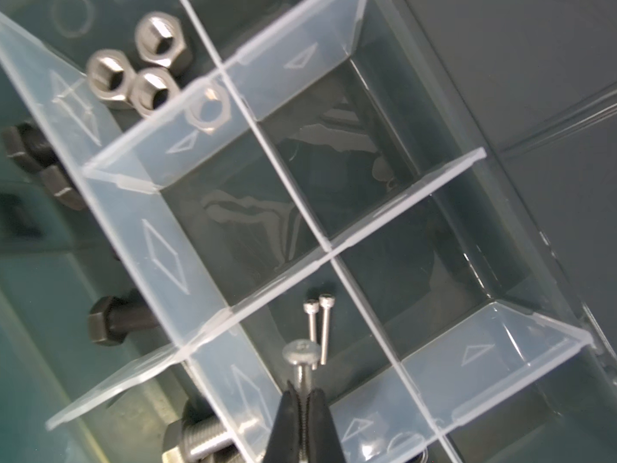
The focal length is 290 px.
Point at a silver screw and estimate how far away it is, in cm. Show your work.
Position in the image: (327, 299)
Opposite edges: (326, 294), (326, 357)
Apparent size = 357 - 294 = 63 px
Real size ≈ 3.4 cm
Depth = focal length × real size / apparent size = 290 × 3.4 / 63 = 15.7 cm
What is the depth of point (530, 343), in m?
0.120
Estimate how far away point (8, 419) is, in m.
0.175
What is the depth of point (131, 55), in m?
0.160
